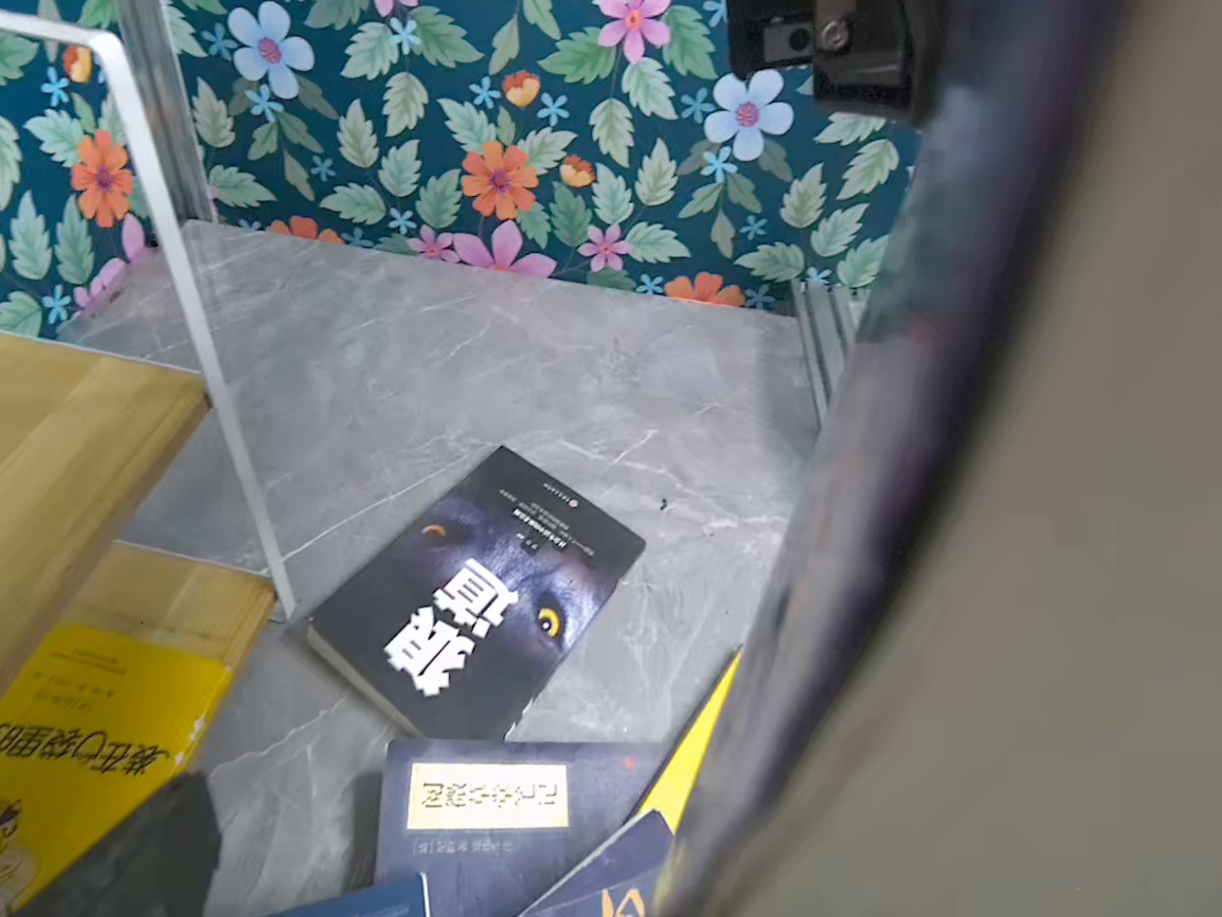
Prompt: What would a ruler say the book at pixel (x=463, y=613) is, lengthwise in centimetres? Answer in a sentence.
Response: End to end, the book at pixel (x=463, y=613) spans about 20.9 cm.

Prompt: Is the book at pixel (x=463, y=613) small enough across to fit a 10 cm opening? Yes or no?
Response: no

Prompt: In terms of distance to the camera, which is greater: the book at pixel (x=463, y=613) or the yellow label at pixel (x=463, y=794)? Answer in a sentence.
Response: Seen from the camera, of the book at pixel (x=463, y=613) and the yellow label at pixel (x=463, y=794) the further one is the book.

